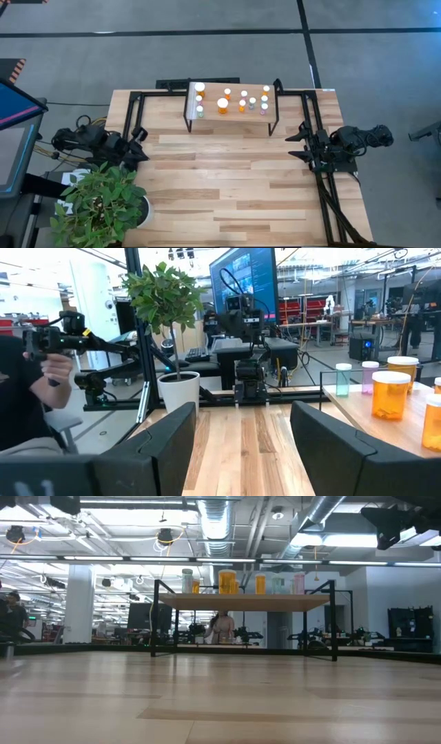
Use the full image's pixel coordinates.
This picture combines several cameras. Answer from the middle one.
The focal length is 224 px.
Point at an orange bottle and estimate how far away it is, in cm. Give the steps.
Pixel: (390, 394)
Edges: (386, 420), (392, 371)
Span in the image = √((392 - 386)² + (420 - 371)²) = 49 px
True span ≈ 7.2 cm
Distance = focal length × true span / span in the image = 224 × 7.2 / 49 = 32.9 cm
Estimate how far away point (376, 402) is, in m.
0.34
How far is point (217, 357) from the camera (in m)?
1.19
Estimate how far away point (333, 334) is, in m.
4.88
